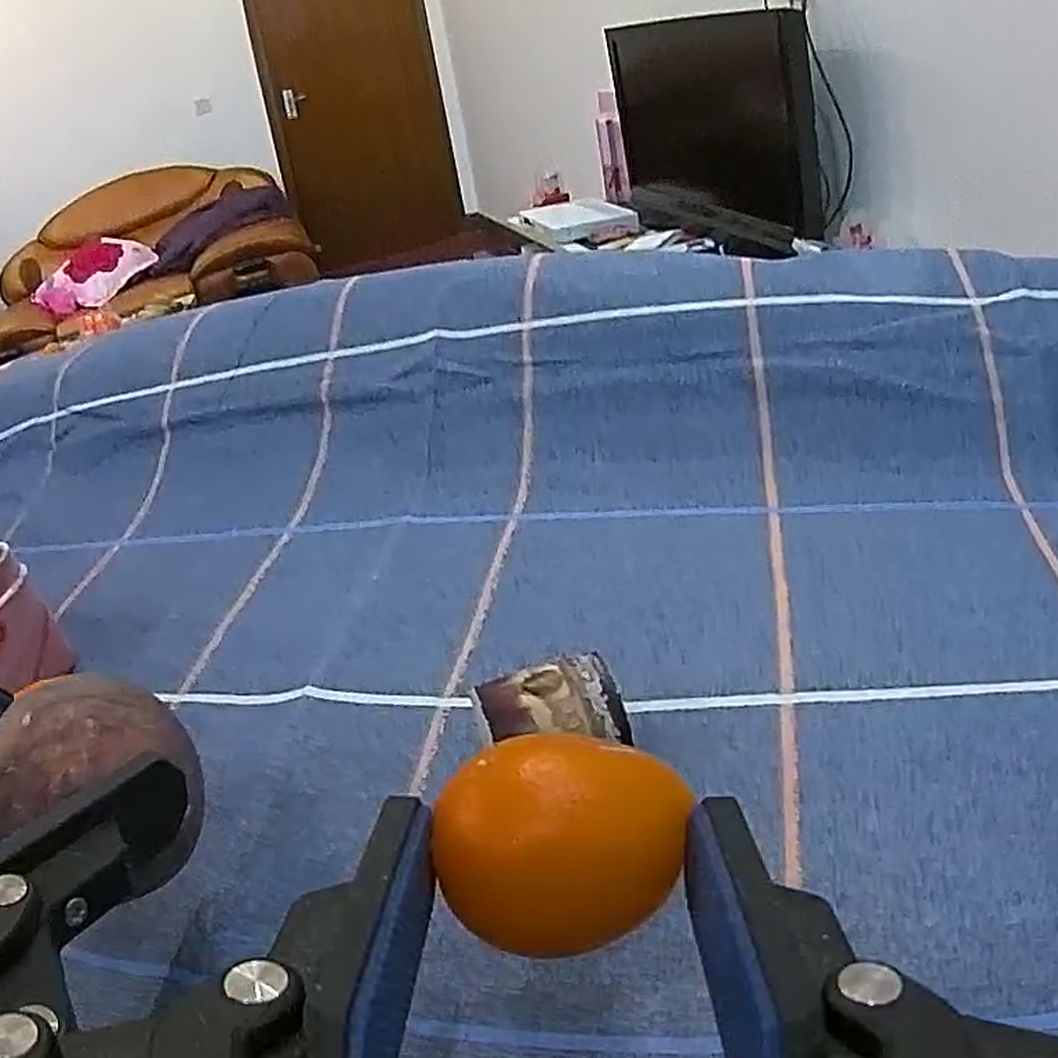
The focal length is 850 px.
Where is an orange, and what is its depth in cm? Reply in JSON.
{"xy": [555, 836], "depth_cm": 11.0}
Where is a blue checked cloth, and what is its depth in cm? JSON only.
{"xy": [945, 581], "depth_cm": 22.9}
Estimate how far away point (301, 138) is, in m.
3.567
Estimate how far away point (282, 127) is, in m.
3.497
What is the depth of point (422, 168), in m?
3.866
